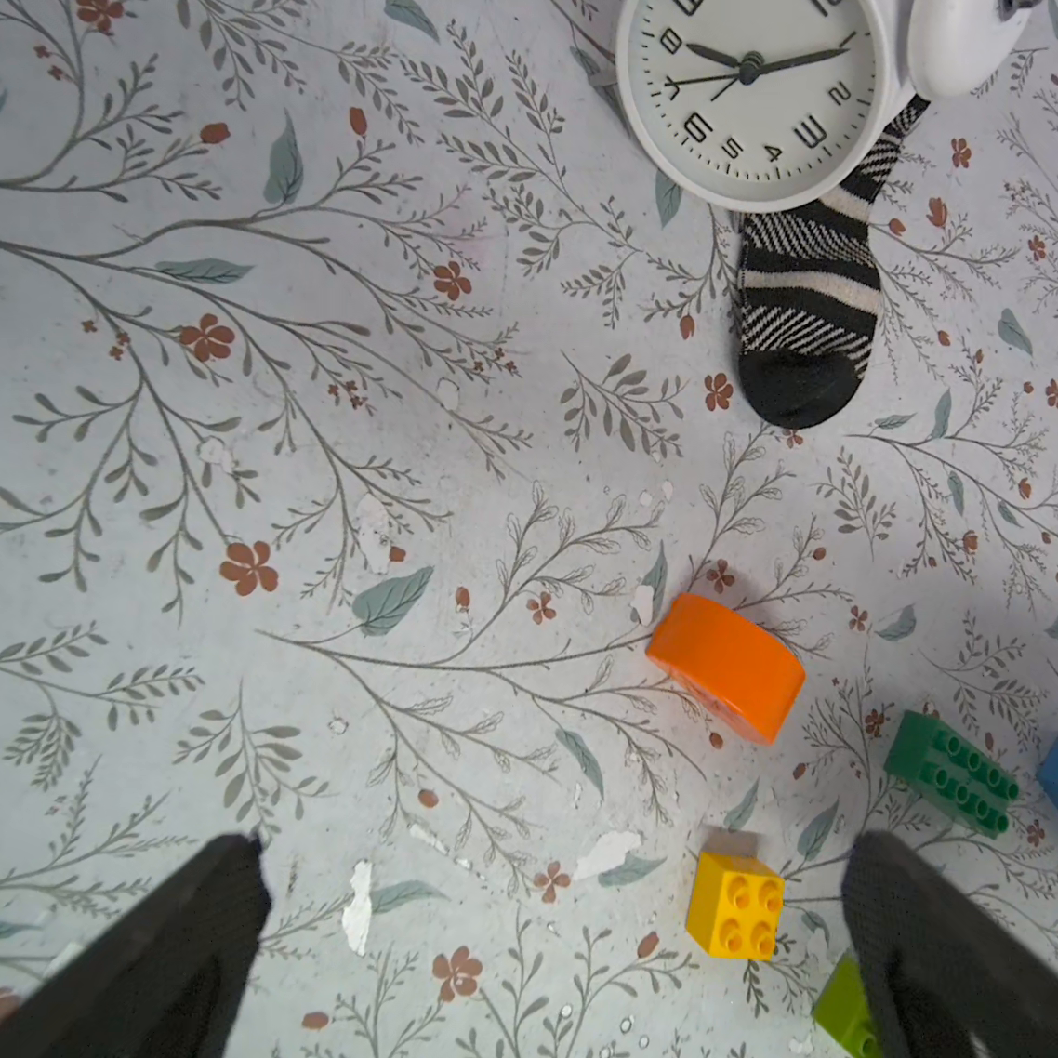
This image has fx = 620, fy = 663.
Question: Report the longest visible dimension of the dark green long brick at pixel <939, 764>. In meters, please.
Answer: 0.066 metres

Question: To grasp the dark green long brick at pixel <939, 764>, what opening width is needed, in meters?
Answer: 0.033 metres

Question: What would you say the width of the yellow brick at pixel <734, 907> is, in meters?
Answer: 0.037 metres

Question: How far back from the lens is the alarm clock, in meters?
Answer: 0.219 metres

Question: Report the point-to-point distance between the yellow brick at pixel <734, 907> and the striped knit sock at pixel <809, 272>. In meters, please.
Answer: 0.263 metres

